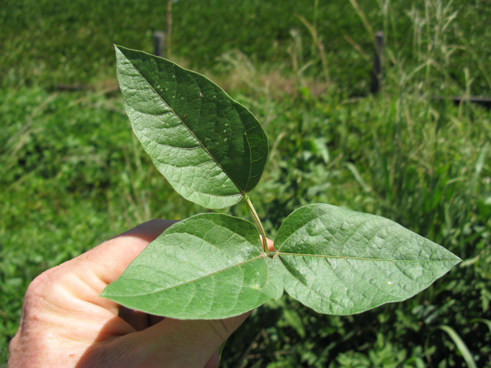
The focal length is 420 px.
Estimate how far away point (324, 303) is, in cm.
21.7
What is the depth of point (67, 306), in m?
0.32
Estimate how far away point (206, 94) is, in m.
0.23
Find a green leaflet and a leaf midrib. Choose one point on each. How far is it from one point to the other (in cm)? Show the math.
Green leaflet: pixel (354, 259), depth ≈ 22.4 cm
Leaf midrib: pixel (348, 257), depth ≈ 22.5 cm
Gap in the image plane ≈ 0.3 cm
Depth gap = 22.5 - 22.4 = 0.1 cm
Total distance = √(gap in the image plane² + depth gap²) = √(0.3² + 0.1²) = 0.3 cm
